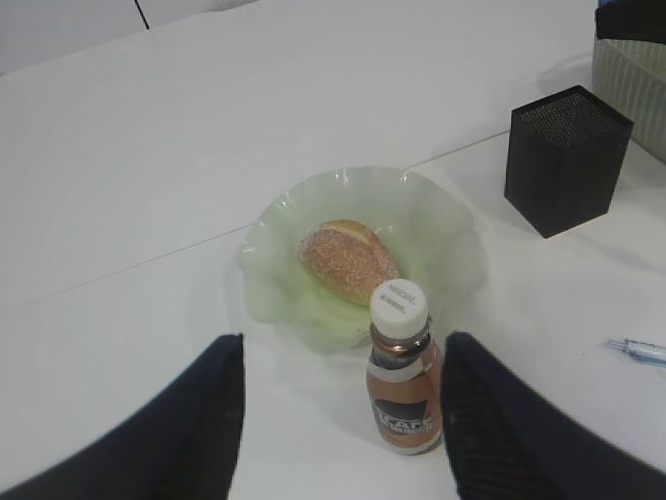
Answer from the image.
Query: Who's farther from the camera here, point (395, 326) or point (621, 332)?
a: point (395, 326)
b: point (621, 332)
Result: b: point (621, 332)
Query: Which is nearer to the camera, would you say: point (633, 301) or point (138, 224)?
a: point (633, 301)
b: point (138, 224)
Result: a: point (633, 301)
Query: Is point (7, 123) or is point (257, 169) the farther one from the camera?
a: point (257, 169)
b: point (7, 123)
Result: b: point (7, 123)
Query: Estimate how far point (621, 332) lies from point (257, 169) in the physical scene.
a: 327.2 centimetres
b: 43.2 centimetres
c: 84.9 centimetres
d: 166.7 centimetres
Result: b: 43.2 centimetres
